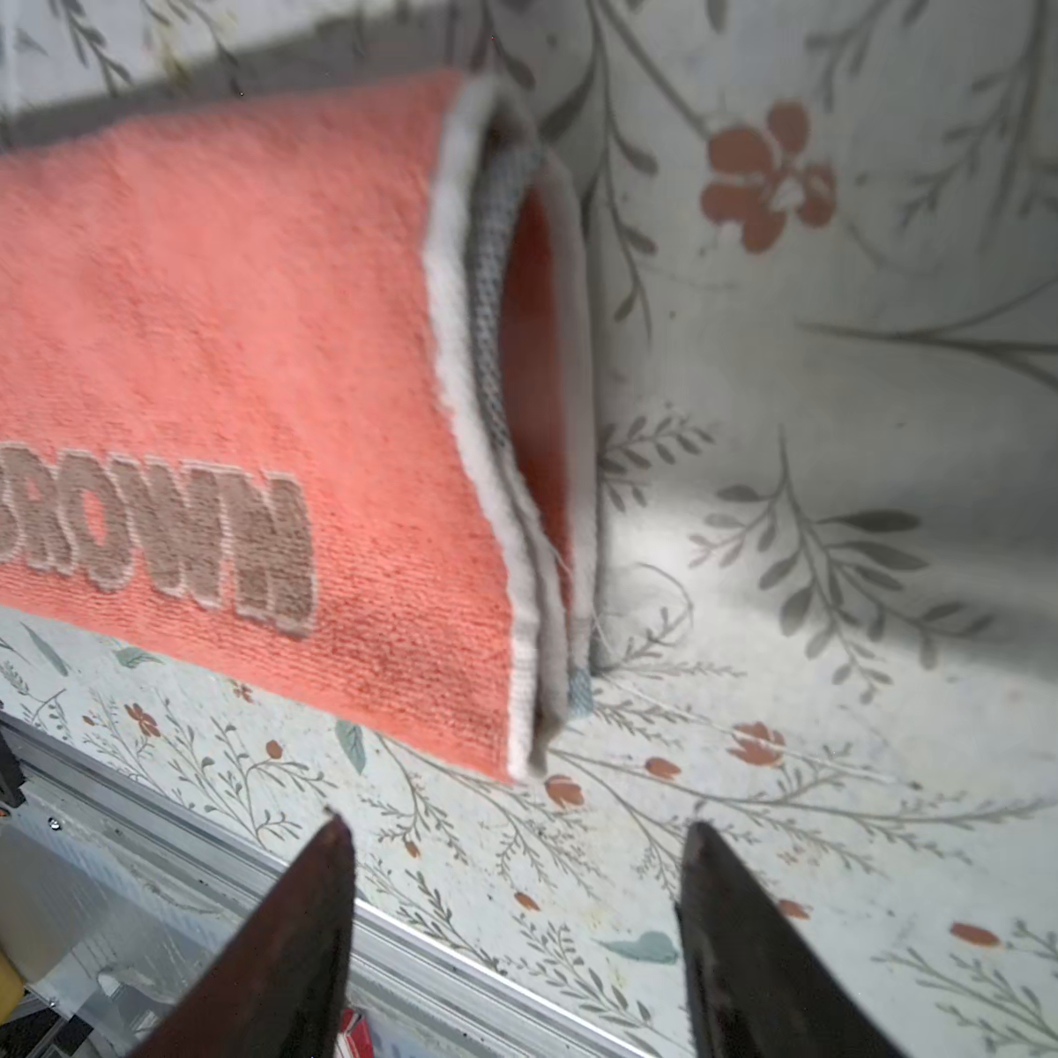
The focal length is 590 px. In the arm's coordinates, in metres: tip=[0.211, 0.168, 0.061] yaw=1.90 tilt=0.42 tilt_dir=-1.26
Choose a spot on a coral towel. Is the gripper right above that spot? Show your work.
Coral towel: pixel (181, 372)
Going straight down, the gripper lands at: (600, 661)
Gap right in the image ≈ -0.089 m
Gap up in the image ≈ 0.058 m
Image right, in the arm's axes = (cos(yaw), sin(yaw)) = (cos(1.90), sin(1.90)) = (-0.323, 0.946)
Image up, in the arm's axes = (-sin(yaw), cos(yaw)) = (-0.946, -0.323)
Move = gap right * image right + gap up * image up = -0.089 * (-0.323, 0.946) + 0.058 * (-0.946, -0.323) = (-0.026, -0.103) m
New position = tip + move = (0.211, 0.168) + (-0.026, -0.103) = (0.185, 0.065) m
Length of the move = sqrt((-0.026)^2 + (-0.103)^2) = 0.106 m
Lined up (within 0.02 m)? 0.106 >= 0.02, so no
